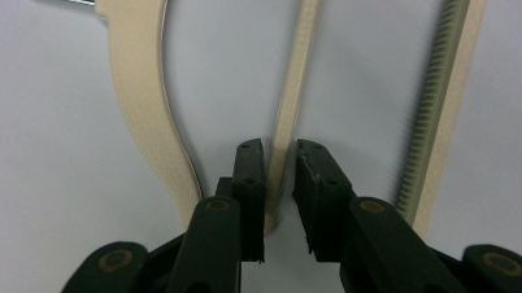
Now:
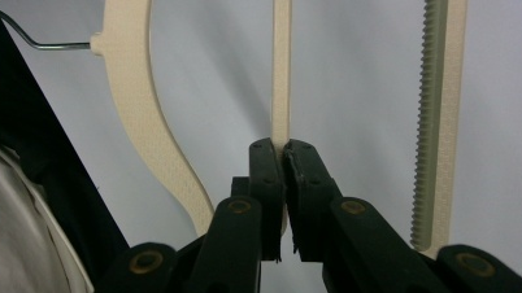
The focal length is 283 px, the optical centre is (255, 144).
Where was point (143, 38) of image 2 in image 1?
moved
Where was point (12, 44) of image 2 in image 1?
out of view
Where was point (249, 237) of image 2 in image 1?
on the gripper
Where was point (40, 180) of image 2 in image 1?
out of view
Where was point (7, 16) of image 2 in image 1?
out of view
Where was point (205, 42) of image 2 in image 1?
out of view
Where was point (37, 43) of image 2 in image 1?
out of view
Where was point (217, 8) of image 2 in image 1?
out of view
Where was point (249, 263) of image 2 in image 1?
on the gripper
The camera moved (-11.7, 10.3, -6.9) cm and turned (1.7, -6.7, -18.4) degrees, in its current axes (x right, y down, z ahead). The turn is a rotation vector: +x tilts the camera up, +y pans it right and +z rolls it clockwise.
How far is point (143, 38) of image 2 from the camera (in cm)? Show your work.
In image 1: it moved, so can't triangulate
Depth ≈ 8.6 cm
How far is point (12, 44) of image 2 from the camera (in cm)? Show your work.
In image 1: out of view, so can't triangulate
Depth ≈ 27.7 cm
